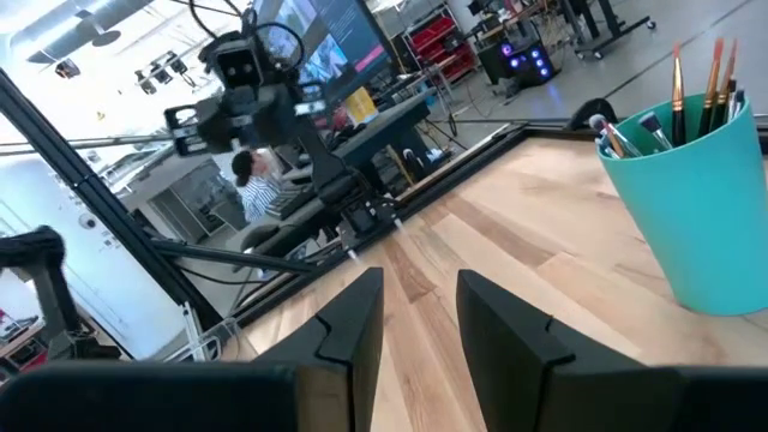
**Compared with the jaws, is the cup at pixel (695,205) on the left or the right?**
right

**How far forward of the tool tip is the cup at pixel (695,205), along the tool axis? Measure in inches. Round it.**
5

